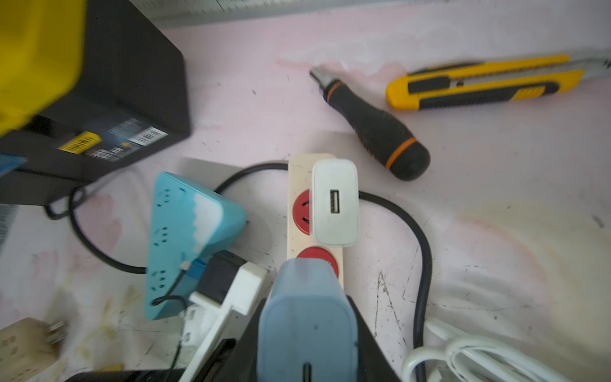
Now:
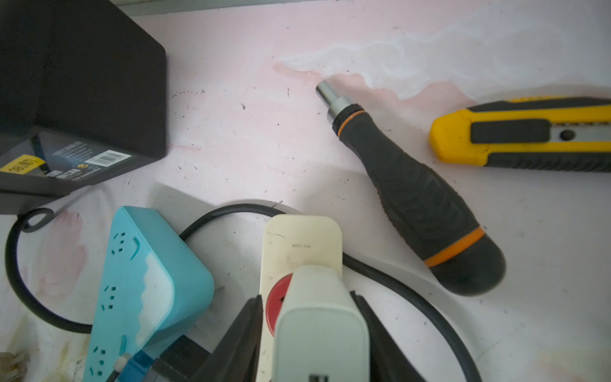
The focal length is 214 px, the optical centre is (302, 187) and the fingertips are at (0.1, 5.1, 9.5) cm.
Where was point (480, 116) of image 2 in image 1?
[413, 78]
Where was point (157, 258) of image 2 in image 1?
[203, 194]
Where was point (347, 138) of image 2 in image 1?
[334, 101]
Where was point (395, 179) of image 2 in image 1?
[366, 119]
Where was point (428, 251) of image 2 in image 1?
[386, 155]
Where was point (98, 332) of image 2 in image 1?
[154, 262]
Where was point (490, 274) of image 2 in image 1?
[420, 161]
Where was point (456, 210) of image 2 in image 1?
[400, 128]
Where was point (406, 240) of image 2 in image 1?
[375, 155]
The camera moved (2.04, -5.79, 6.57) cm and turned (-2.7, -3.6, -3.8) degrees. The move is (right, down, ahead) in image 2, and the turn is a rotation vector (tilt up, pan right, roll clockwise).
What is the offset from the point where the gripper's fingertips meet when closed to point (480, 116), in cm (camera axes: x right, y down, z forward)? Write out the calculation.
Same point in image 1: (413, 78)
Lens distortion: small, but non-square pixels can throw off triangulation
Depth ~ 11.9 cm
Right of the camera ~ 9.9 cm
Down from the camera ~ -3.6 cm
Offset = (right, down, depth) - fingertips = (9.9, -3.6, 11.9) - (0.1, 5.1, 9.5) = (9.8, -8.7, 2.4) cm
Would closing now pinch that exact spot? no
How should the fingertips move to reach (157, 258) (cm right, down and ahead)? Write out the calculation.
Same point in image 1: (203, 194)
Lens distortion: small
Corrected for the turn = (203, 194) rotated by (2.7, 3.6, 3.8) degrees = (219, 178)
Disparity in y = 178 - 258 = -80 px
Pixels from centre = 178 - 187 = -9 px
Depth = (focal length * move down - pixels from centre * move ahead) / disparity = (214 * (-5.79) - (-9) * 6.57) / (-80) = (-1239.06 - (-59.13)) / (-80) = -1179.93 / (-80) = 14.7 cm
Right of the camera ~ -10.0 cm
Down from the camera ~ 4.6 cm
Offset = (right, down, depth) - fingertips = (-10.0, 4.6, 14.7) - (0.1, 5.1, 9.5) = (-10.1, -0.5, 5.2) cm
Would closing now pinch that exact spot? no
